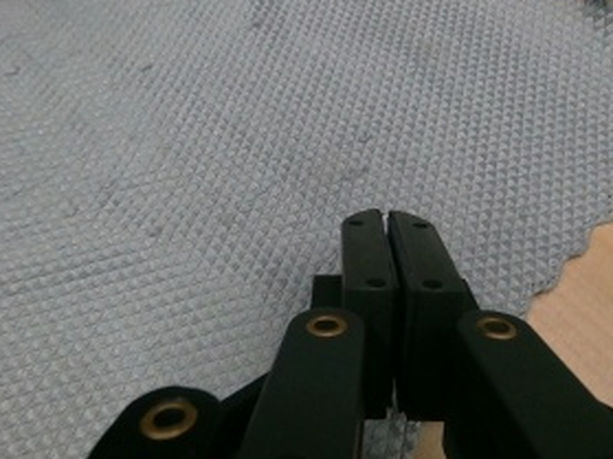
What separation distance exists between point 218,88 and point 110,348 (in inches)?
3.26

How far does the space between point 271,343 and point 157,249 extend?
0.033 meters

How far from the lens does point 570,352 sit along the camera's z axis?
4.05 inches

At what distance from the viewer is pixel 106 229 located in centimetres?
10.9

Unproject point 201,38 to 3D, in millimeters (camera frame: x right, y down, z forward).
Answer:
(-35, -64, 163)

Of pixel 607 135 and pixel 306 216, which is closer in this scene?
pixel 306 216

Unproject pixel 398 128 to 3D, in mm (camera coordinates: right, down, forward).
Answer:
(27, -30, 140)

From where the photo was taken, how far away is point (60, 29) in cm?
16.8

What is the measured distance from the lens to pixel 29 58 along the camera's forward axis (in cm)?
16.1

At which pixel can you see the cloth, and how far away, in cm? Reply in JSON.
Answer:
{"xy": [152, 137], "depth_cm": 12.8}

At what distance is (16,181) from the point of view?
0.142 metres

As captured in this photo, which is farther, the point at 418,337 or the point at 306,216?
the point at 306,216

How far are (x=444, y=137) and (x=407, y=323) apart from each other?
80 millimetres

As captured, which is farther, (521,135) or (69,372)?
(521,135)

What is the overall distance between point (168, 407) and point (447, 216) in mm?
80

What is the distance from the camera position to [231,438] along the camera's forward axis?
2.39 inches

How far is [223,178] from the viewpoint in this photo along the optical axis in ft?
0.381

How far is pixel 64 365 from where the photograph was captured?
3.75 inches
